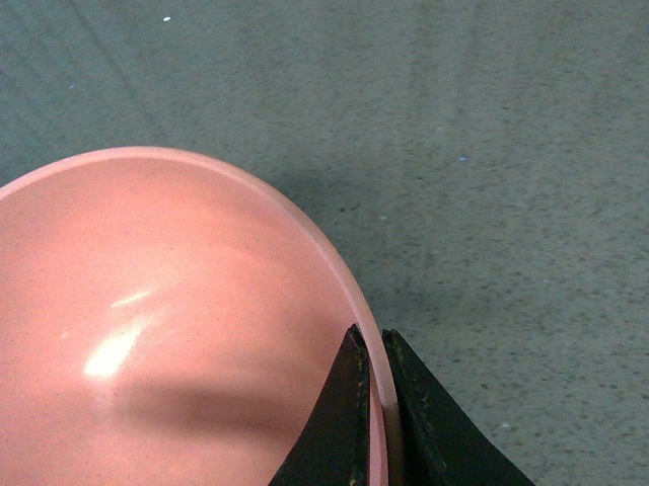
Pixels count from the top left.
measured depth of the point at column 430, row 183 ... 28.8 centimetres
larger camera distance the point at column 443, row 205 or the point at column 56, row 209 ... the point at column 443, row 205
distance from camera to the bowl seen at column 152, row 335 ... 14.1 centimetres
